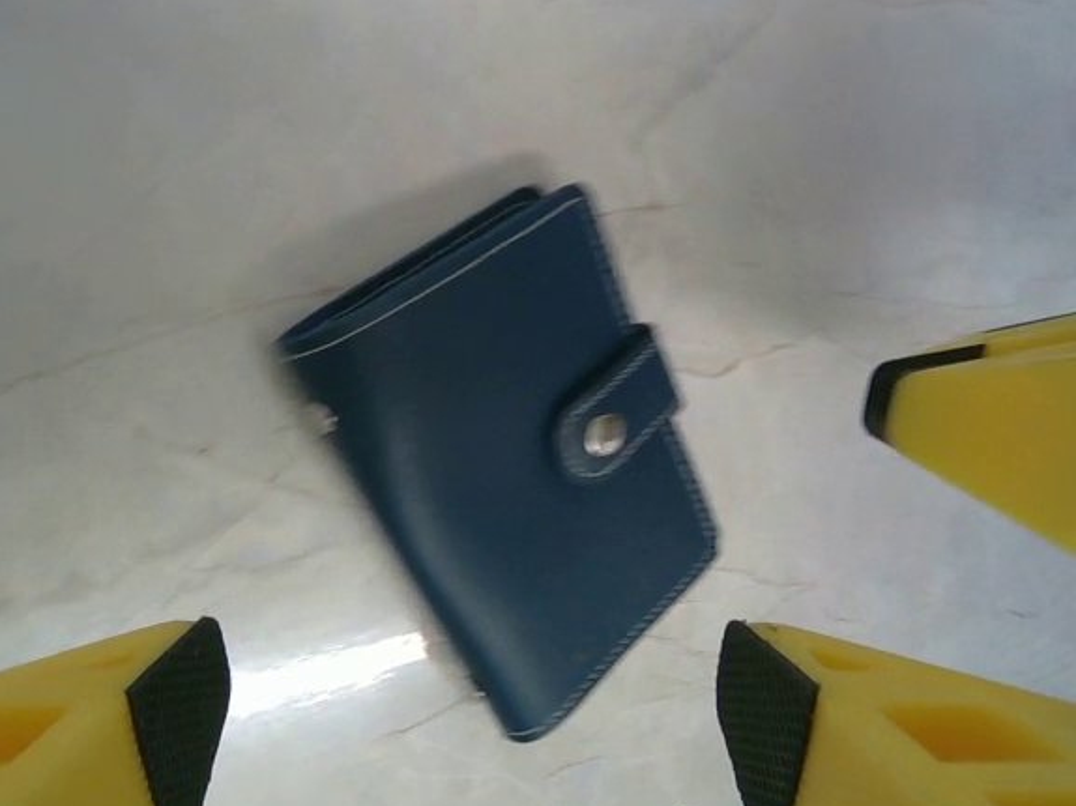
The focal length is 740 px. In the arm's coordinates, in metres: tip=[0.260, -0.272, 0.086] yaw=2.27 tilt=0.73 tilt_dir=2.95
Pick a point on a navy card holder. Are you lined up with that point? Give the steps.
Navy card holder: pixel (491, 395)
Spot straight below the gripper: (282, 553)
Error right in the image: about 0.038 m
Error up in the image: about 0.032 m
Image right, in the arm's axes = (cos(yaw), sin(yaw)) = (cos(2.27), sin(2.27)) = (-0.644, 0.765)
Image up, in the arm's axes = (-sin(yaw), cos(yaw)) = (-0.765, -0.644)
Move = error right * image right + error up * image up = 0.038 * (-0.644, 0.765) + 0.032 * (-0.765, -0.644) = (-0.049, 0.008) m
Target = tip + move = (0.260, -0.272) + (-0.049, 0.008) = (0.211, -0.264) m
Distance to move = sqrt((-0.049)^2 + 0.008^2) = 0.050 m
Lined up (within 0.02 m)? 0.050 >= 0.02, so no
